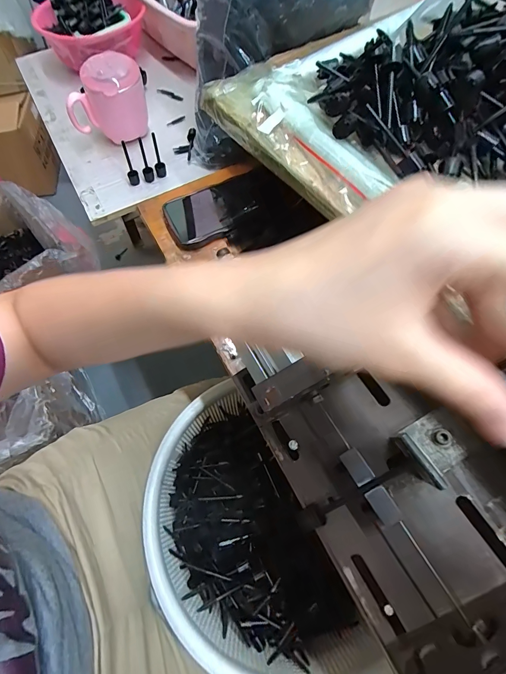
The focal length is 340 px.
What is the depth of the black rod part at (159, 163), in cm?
46.7
